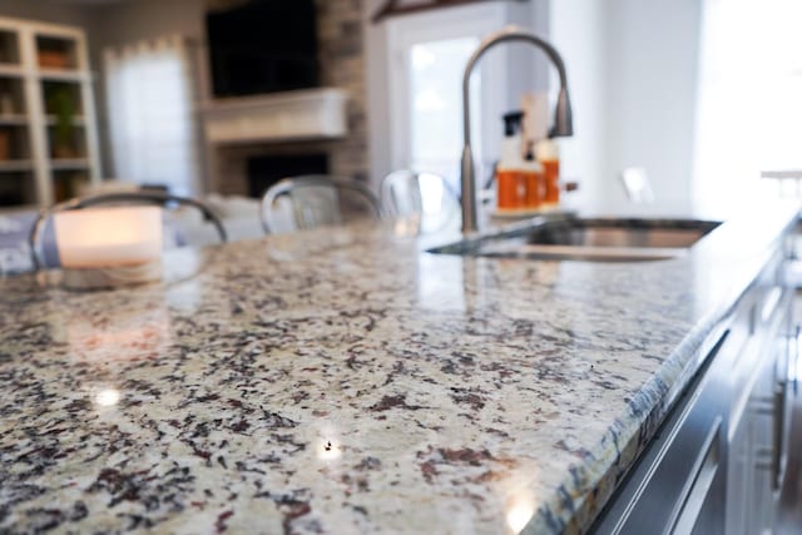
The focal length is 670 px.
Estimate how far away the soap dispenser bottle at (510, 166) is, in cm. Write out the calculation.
Edges: (511, 111), (510, 211)
Physical span ~ 25.3 cm
Apparent span = sqrt((511 - 510)**2 + (211 - 111)**2) = 100 px
Distance from the camera = focal length * physical span / apparent span = 670 * 25.3 / 100 = 169.5 cm
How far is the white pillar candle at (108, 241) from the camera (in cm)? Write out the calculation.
Edges: (55, 240), (162, 233)
Physical span ~ 14.5 cm
Apparent span = sqrt((162 - 55)**2 + (240 - 233)**2) = 107 px
Distance from the camera = focal length * physical span / apparent span = 670 * 14.5 / 107 = 90.8 cm
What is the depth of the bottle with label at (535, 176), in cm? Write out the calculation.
Edges: (531, 142), (534, 209)
Physical span ~ 17.3 cm
Apparent span = sqrt((534 - 531)**2 + (209 - 142)**2) = 67 px
Distance from the camera = focal length * physical span / apparent span = 670 * 17.3 / 67 = 173.0 cm
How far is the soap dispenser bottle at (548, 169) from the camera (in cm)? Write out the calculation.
Edges: (546, 138), (549, 208)
Physical span ~ 18.5 cm
Apparent span = sqrt((549 - 546)**2 + (208 - 138)**2) = 70 px
Distance from the camera = focal length * physical span / apparent span = 670 * 18.5 / 70 = 177.1 cm
